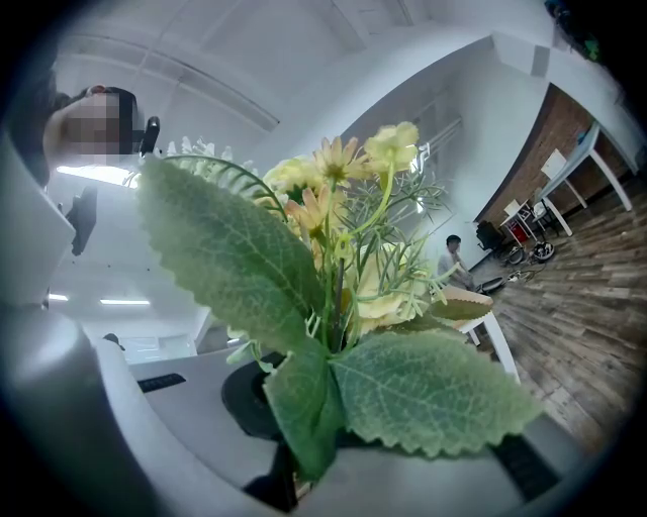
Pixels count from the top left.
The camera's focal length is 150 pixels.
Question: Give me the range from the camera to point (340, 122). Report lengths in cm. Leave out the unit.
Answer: 105

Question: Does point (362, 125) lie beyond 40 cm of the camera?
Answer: yep

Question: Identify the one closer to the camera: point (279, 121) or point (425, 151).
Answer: point (279, 121)

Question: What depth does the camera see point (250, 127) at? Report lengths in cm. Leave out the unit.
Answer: 157

